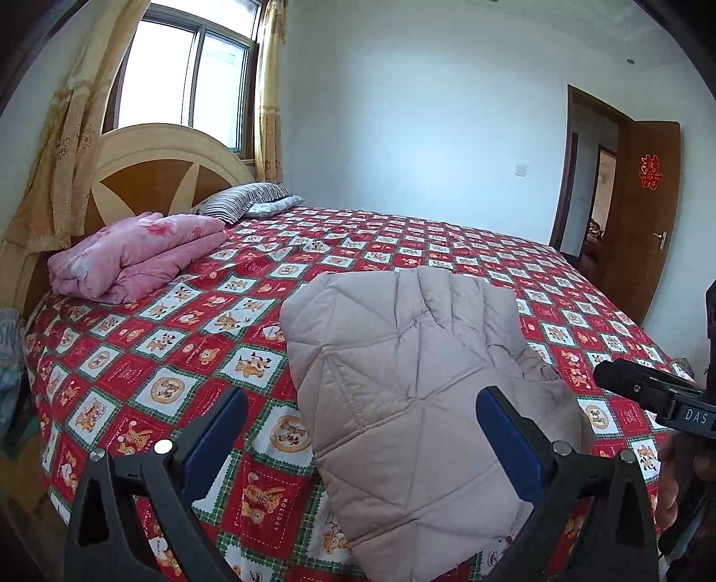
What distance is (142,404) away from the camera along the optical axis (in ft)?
0.85

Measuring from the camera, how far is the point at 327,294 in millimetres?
296

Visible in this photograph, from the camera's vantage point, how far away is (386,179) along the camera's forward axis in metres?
2.17

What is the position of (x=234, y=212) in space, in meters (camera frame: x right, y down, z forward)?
(-0.585, -0.442, 1.120)

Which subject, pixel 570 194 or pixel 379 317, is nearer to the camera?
pixel 379 317

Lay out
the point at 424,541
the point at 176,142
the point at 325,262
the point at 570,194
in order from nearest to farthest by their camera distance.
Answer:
the point at 424,541 < the point at 325,262 < the point at 176,142 < the point at 570,194

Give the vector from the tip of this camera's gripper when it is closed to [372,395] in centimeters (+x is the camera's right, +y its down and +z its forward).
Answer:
(0.9, 3.8, 9.3)

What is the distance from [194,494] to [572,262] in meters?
4.89

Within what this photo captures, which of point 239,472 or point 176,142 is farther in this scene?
point 176,142

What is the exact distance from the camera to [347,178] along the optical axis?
2.23 m

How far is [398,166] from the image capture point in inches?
82.63

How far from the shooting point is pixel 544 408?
0.19m

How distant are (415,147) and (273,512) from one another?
2427 millimetres

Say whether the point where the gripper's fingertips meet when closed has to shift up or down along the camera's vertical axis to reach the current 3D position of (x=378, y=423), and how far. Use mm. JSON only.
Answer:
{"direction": "down", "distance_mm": 55}

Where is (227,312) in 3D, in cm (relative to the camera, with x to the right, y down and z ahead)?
(-25.5, 0.8, 48.3)

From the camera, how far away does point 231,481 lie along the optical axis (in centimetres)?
21.5

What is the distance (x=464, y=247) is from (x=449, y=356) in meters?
0.88

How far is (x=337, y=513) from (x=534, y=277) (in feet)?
3.03

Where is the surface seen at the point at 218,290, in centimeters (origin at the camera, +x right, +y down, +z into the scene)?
(-33.4, -4.2, 58.4)

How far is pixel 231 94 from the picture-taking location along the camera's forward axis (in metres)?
1.33

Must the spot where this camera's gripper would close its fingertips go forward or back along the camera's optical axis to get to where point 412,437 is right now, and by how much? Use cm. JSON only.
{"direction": "forward", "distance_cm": 5.6}

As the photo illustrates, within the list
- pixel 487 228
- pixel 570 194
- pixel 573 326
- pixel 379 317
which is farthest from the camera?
pixel 570 194

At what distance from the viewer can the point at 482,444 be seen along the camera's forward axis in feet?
0.56

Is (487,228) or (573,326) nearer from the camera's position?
(573,326)

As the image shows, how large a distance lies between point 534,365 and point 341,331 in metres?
0.21

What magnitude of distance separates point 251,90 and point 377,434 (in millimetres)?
2230

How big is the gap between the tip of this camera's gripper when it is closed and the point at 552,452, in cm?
9.2
